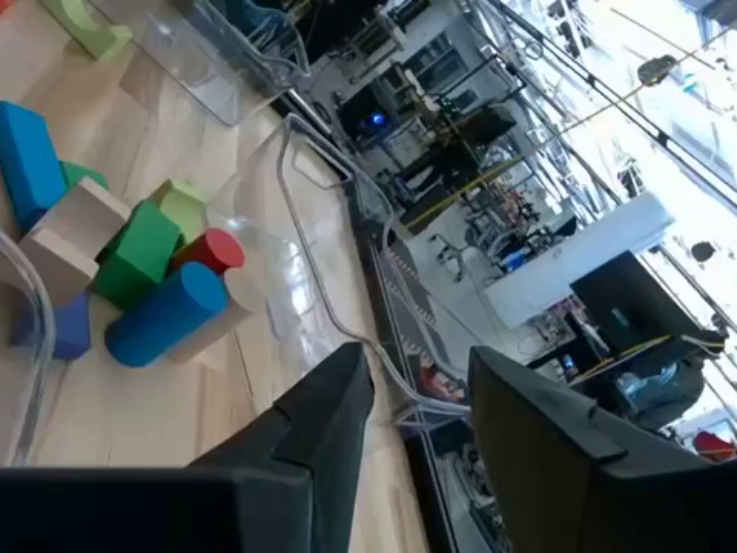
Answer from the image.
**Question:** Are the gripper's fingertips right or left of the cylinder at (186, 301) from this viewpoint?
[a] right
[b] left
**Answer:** a

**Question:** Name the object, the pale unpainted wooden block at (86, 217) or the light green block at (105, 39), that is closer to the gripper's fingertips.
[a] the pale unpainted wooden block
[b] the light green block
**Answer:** a

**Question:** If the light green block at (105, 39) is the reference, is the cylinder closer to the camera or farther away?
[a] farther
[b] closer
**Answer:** b

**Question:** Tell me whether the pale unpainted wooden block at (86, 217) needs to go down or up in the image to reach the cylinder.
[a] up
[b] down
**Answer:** b

